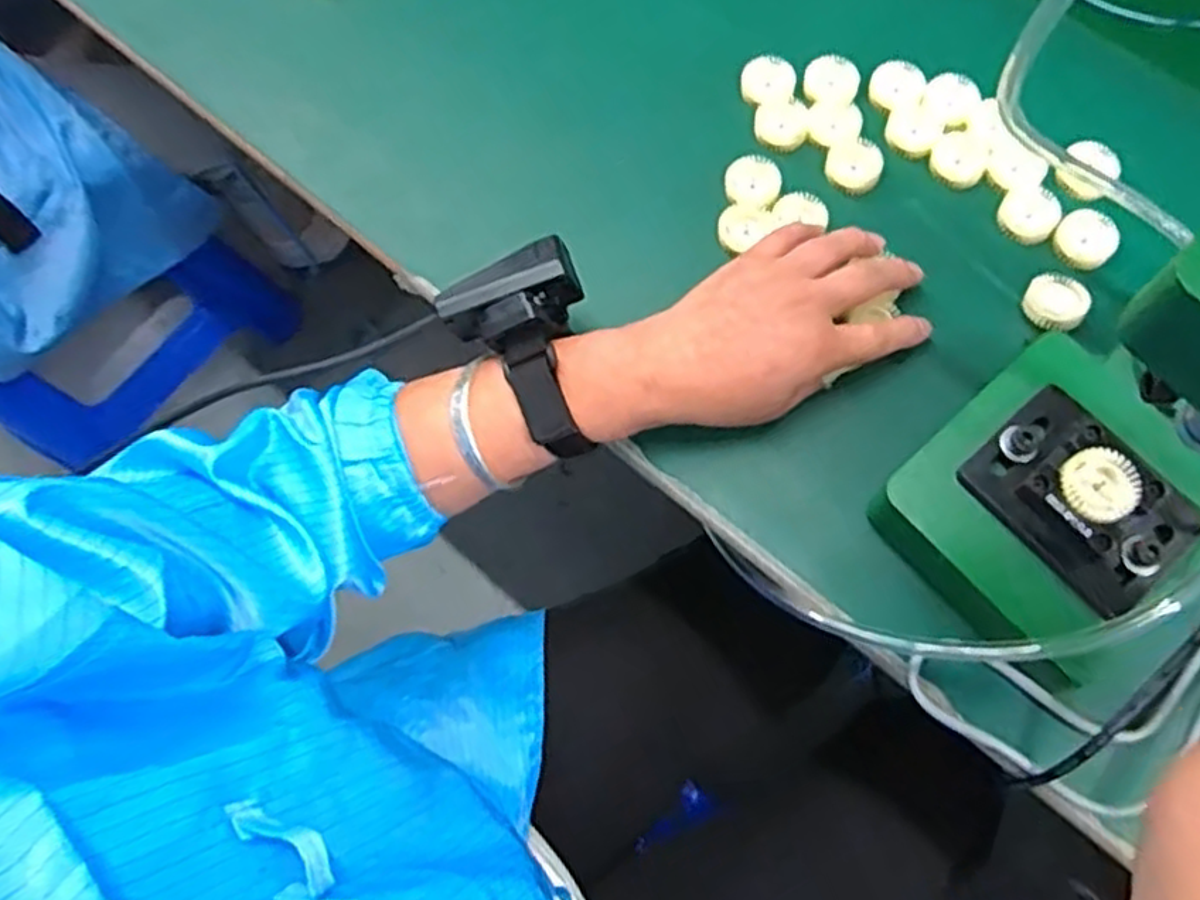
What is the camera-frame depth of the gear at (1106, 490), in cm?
37.8
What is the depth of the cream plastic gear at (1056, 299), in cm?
46.8
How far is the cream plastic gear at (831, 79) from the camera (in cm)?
51.2
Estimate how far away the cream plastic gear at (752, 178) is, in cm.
49.9
